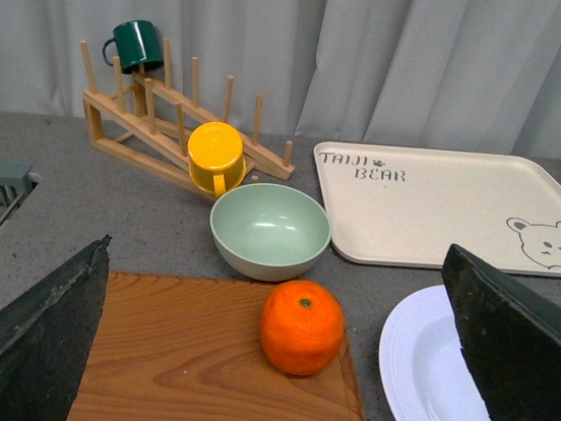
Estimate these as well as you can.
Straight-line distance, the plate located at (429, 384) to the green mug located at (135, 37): 605mm.
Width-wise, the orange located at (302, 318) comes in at 70mm.
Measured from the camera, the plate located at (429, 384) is 362mm away.
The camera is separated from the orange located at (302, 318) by 332mm.
